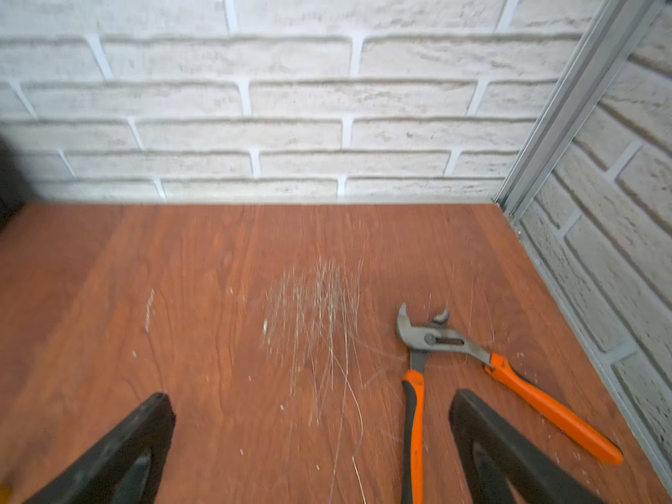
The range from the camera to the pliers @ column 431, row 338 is 29.5 cm.
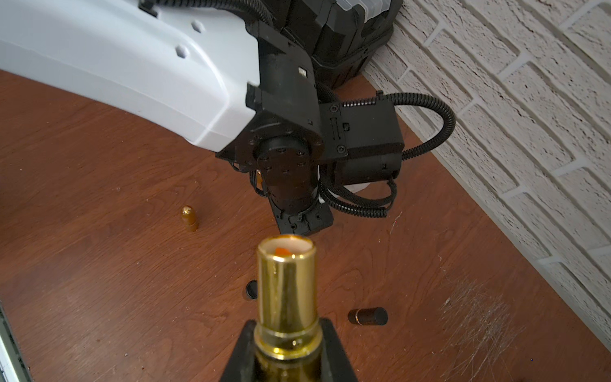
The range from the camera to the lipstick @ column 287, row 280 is 6.8 cm.
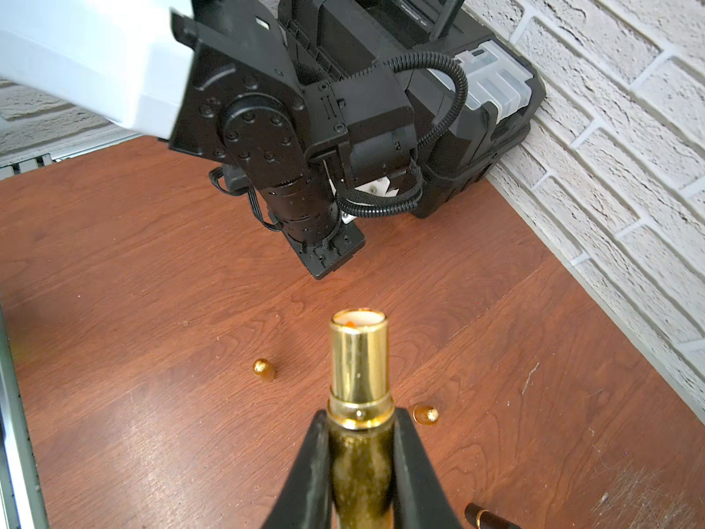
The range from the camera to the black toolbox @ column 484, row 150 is 38.7 cm.
